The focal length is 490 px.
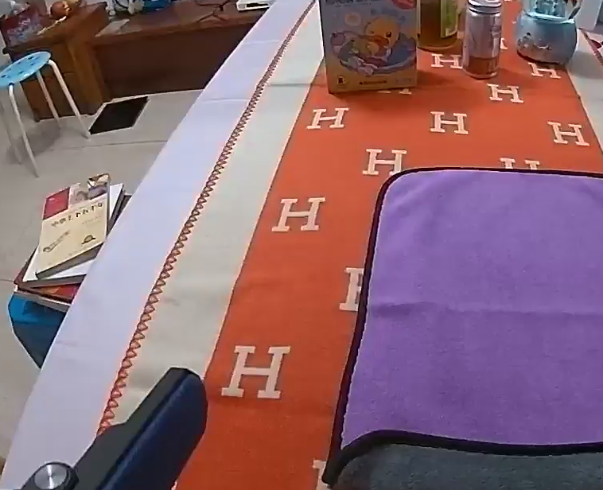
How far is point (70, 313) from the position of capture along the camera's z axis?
17.70 inches

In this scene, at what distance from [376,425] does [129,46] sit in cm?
239.7

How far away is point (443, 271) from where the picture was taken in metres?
0.405

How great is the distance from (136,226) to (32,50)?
2.280 m

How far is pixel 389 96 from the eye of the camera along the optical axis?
0.628 m

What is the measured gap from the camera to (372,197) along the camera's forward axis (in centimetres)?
49.1

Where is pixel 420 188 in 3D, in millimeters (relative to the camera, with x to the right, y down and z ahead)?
(119, -58, 480)

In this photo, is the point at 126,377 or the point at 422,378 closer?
the point at 422,378

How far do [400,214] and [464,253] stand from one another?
0.075 metres

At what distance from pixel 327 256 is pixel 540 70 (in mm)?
470

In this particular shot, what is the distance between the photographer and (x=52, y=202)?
89.8 cm

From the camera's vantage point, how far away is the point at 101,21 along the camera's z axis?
2309 millimetres

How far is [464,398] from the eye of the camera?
32.4 cm

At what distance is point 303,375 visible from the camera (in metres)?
0.367

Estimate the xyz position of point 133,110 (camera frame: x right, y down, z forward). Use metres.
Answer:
(-0.874, -0.657, 2.317)

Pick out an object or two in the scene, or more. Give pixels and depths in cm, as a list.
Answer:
- box (370, 26): 57.4 cm
- orange runner (282, 301): 42.0 cm
- jar (483, 36): 59.3 cm
- snow globe (549, 14): 61.1 cm
- towel (521, 301): 37.1 cm

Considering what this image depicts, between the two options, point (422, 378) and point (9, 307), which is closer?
point (422, 378)

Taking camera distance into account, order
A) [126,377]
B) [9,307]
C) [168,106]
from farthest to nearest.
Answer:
[168,106] > [9,307] > [126,377]
